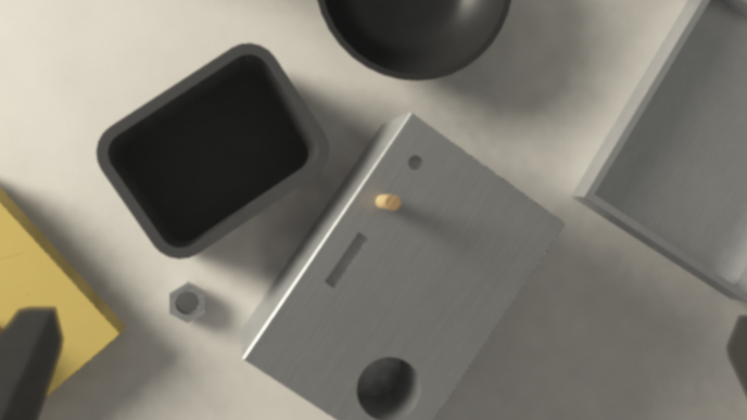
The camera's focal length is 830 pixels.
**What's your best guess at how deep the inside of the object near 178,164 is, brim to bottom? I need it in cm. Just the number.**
4.5

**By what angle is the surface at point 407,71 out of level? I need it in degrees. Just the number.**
65

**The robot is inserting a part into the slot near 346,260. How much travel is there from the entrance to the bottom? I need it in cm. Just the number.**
0.4

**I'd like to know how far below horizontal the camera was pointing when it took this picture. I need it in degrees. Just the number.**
80

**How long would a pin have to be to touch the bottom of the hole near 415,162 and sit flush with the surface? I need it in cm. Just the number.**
0.4

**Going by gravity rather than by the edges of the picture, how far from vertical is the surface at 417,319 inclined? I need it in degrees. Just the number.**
90

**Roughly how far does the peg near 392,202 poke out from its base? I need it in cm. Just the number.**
2.1

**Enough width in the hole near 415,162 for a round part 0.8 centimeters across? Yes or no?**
no

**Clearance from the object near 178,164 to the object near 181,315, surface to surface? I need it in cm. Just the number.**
1.4

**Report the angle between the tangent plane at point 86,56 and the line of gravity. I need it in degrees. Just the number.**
90

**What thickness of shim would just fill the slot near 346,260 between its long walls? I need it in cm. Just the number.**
0.5

